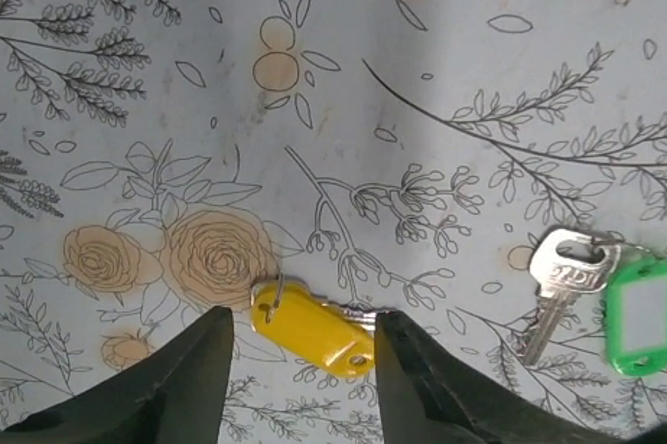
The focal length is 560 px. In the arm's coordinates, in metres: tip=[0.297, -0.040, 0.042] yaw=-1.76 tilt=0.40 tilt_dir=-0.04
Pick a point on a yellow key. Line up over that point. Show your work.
Yellow key: pixel (302, 325)
Spot straight below the gripper: (309, 255)
Gap right in the image ≈ -0.002 m
Gap up in the image ≈ -0.024 m
Image right, in the arm's axes = (cos(yaw), sin(yaw)) = (cos(-1.76), sin(-1.76)) = (-0.188, -0.982)
Image up, in the arm's axes = (-sin(yaw), cos(yaw)) = (0.982, -0.188)
Move = gap right × image right + gap up × image up = -0.002 × (-0.188, -0.982) + (-0.024) × (0.982, -0.188) = (-0.023, 0.006) m
Target = tip + move = (0.297, -0.040) + (-0.023, 0.006) = (0.274, -0.034) m
Distance to move = √((-0.023)² + 0.006²) = 0.024 m
Lined up before moving (within 0.02 m)? 0.024 ≥ 0.02, so no
